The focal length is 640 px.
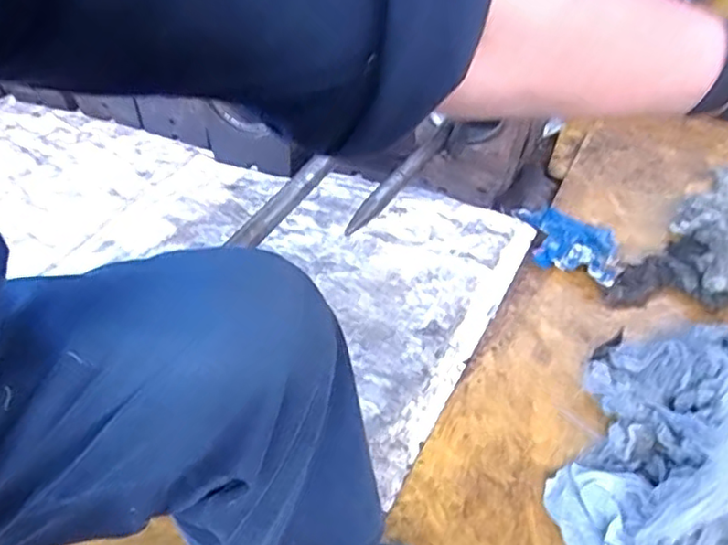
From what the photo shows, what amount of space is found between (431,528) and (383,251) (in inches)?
21.11

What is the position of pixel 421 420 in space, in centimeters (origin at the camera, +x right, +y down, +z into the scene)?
(7.8, 20.2, 87.5)

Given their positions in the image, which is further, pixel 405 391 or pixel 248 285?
pixel 405 391

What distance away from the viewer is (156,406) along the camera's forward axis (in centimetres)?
38.0

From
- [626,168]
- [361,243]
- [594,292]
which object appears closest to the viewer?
[594,292]

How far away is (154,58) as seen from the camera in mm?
241

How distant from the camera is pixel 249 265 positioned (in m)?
0.39

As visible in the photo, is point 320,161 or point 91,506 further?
point 320,161

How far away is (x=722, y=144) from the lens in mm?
1401

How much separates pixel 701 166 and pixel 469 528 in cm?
93.0

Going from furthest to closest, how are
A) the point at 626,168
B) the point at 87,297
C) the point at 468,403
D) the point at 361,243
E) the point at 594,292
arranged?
the point at 626,168, the point at 361,243, the point at 594,292, the point at 468,403, the point at 87,297

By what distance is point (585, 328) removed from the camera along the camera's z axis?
1.01m

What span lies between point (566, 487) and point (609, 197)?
2.237 ft

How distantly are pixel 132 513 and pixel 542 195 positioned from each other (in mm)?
1073

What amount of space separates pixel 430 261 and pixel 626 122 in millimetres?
716

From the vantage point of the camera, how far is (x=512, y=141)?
4.005 ft

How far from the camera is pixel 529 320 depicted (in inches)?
40.64

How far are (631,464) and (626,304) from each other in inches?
12.89

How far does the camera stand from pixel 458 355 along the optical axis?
0.96m

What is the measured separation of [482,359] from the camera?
961 millimetres

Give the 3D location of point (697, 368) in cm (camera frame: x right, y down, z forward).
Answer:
(45.1, 12.9, 86.5)

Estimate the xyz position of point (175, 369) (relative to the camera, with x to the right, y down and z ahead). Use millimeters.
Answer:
(-110, 57, 372)

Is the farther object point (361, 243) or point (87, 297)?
point (361, 243)
